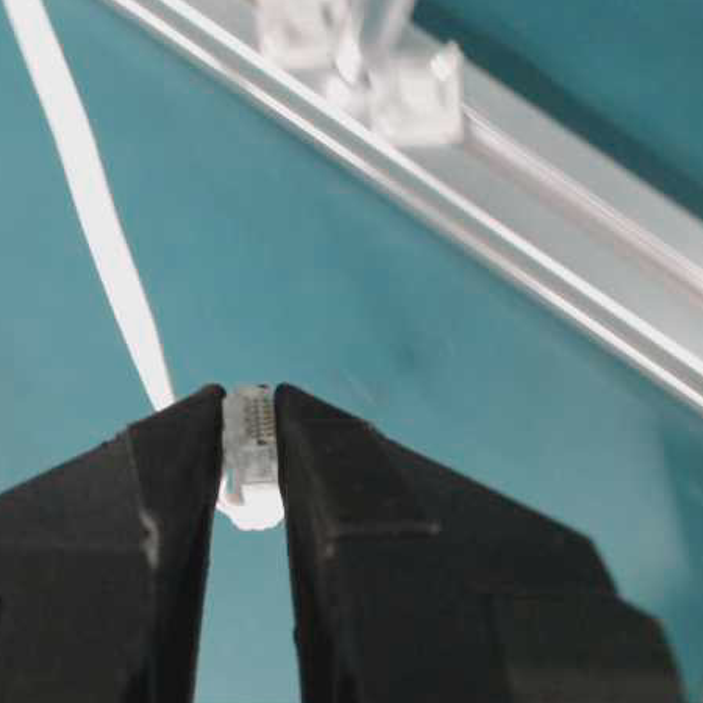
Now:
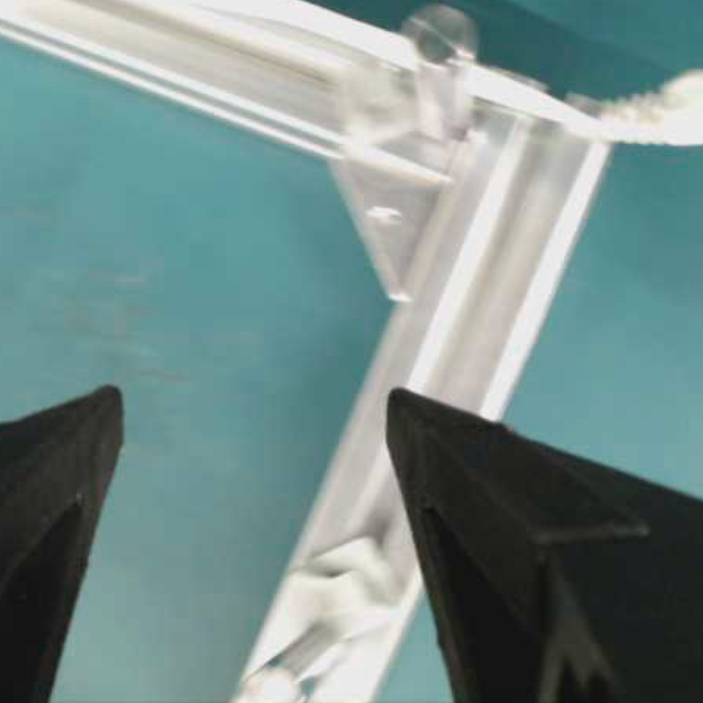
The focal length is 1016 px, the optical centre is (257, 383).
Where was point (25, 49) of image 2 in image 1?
[370, 178]
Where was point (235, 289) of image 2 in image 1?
[565, 511]
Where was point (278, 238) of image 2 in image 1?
[624, 467]
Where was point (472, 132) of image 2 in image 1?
out of view
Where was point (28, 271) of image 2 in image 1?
hidden
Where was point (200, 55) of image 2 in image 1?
[640, 276]
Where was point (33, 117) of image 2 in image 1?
[364, 259]
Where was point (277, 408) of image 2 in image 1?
hidden
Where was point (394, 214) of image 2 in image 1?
out of view
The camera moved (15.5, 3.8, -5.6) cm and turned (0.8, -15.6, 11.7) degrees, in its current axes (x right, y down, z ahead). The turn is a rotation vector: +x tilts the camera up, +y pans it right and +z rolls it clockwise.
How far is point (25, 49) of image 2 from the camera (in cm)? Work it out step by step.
Match in image 1: (370, 178)
Lens distortion: small
Without the rotation = (370, 178) rotated by (-0.8, 15.6, -11.7) degrees = (616, 131)
Parallax in x = 616 - 25 = 591 px
Pixels from centre = 616 - 257 = 359 px
Depth = (focal length * move right - pixels from centre * move ahead) / parallax = (1016 * 15.5 - 359 * (-5.6)) / 591 = (15748 - (-2010.4)) / 591 = 17758.4 / 591 = 30.0 cm
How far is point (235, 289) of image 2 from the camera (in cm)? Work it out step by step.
Match in image 1: (565, 511)
Lens distortion: small
Without the rotation = (565, 511) rotated by (-0.8, 15.6, -11.7) degrees = (928, 439)
Parallax in x = 928 - 235 = 693 px
Pixels from centre = 928 - 257 = 671 px
Depth = (focal length * move right - pixels from centre * move ahead) / parallax = (1016 * 15.5 - 671 * (-5.6)) / 693 = (15748 - (-3757.6)) / 693 = 19505.6 / 693 = 28.1 cm
